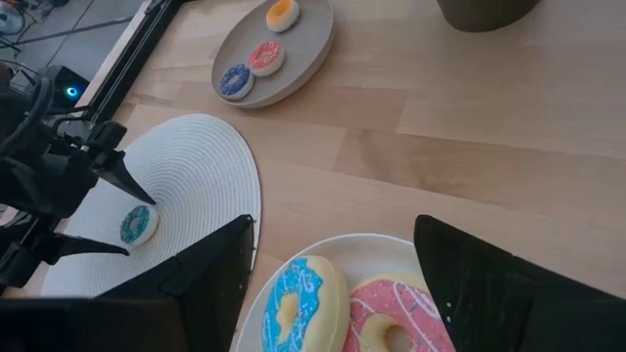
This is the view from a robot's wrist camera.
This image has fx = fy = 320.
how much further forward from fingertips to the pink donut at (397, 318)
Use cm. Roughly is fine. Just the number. 6
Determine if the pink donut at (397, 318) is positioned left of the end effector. nope
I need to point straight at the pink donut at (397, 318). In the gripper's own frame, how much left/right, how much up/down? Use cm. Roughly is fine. right 4; down 9
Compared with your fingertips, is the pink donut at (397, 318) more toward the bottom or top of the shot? bottom
